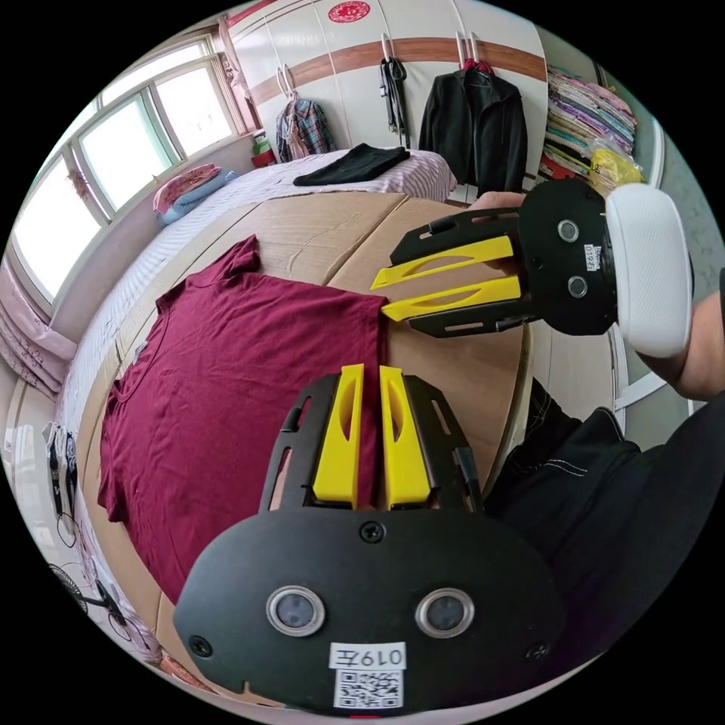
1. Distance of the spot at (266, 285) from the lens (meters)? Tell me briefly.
The spot at (266, 285) is at a depth of 0.374 m.
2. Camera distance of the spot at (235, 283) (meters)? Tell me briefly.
The spot at (235, 283) is at a depth of 0.402 m.
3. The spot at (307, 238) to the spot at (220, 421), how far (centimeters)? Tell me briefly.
From the spot at (307, 238) to the spot at (220, 421) it is 42.9 cm.
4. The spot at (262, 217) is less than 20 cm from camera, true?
nope
